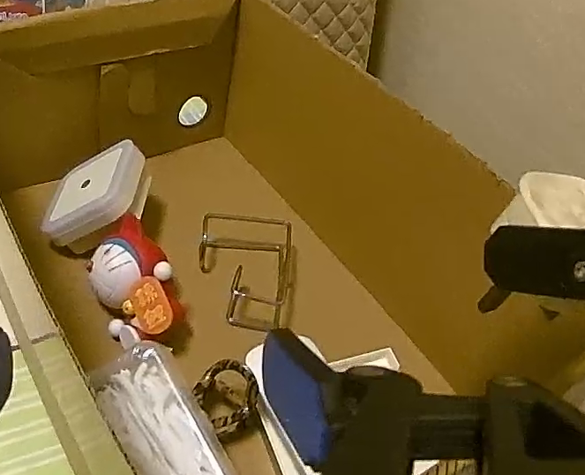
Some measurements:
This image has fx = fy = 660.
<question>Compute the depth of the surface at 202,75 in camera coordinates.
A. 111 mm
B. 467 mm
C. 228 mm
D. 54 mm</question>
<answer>B. 467 mm</answer>
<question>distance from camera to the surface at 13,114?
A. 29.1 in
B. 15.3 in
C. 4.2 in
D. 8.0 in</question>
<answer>B. 15.3 in</answer>
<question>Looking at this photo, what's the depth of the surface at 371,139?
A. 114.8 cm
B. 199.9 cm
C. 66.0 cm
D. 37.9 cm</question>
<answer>D. 37.9 cm</answer>
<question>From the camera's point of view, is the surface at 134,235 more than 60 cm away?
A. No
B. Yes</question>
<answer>A. No</answer>
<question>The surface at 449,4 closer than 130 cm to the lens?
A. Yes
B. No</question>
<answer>A. Yes</answer>
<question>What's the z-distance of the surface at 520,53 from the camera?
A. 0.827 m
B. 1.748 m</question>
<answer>A. 0.827 m</answer>
